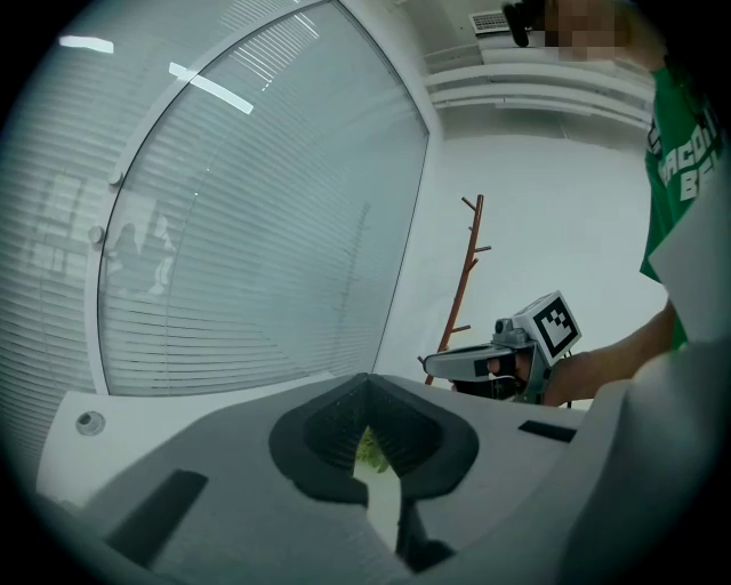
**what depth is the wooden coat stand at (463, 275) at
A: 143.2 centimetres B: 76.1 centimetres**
B: 76.1 centimetres

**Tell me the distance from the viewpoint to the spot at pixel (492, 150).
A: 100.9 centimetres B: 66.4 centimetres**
A: 100.9 centimetres

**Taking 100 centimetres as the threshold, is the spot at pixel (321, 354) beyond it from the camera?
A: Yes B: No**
B: No

